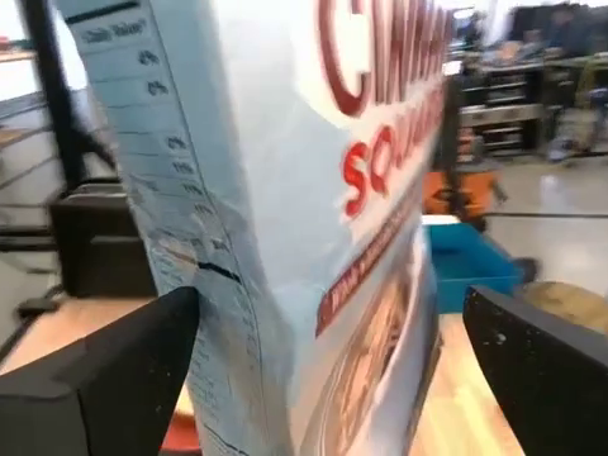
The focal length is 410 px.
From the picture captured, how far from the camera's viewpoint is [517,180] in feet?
12.020

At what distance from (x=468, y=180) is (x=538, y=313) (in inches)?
112.43

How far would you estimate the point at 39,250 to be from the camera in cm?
74.2

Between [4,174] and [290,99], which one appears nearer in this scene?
[290,99]

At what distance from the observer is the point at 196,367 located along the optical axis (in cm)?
12.3

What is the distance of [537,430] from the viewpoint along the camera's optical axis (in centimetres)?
8.0

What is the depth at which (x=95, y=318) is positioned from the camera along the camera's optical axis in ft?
1.934

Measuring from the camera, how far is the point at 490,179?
2.895 meters

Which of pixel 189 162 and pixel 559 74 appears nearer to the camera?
pixel 189 162

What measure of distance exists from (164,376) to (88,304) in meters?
0.615

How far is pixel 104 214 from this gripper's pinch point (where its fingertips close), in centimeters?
55.0

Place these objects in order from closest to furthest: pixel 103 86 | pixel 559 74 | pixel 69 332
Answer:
pixel 103 86 → pixel 69 332 → pixel 559 74

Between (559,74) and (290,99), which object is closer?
(290,99)

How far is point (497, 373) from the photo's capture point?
0.304ft

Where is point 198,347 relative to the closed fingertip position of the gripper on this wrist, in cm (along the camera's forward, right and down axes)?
(0.8, -3.9, 1.5)

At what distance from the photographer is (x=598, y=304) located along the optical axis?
415 mm

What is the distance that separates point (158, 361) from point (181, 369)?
1.3cm

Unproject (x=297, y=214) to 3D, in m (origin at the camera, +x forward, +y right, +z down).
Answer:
(0.095, -0.002, -0.003)

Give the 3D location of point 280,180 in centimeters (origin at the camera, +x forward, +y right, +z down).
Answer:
(8.8, -0.5, -1.0)

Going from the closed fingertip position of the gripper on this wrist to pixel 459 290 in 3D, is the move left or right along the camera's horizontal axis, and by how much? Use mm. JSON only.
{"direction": "right", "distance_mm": 224}

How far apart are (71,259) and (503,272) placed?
66.2 cm

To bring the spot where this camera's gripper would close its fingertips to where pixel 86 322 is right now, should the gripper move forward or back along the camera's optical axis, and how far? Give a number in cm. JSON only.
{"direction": "forward", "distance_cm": 47.1}

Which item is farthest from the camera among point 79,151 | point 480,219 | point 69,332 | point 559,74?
point 559,74

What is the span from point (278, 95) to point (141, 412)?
0.066 meters

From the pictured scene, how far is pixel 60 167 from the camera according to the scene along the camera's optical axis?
65.4 cm

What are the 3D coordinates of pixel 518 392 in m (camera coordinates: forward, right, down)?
(0.086, 0.045, 0.034)

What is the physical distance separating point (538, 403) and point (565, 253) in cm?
289.6
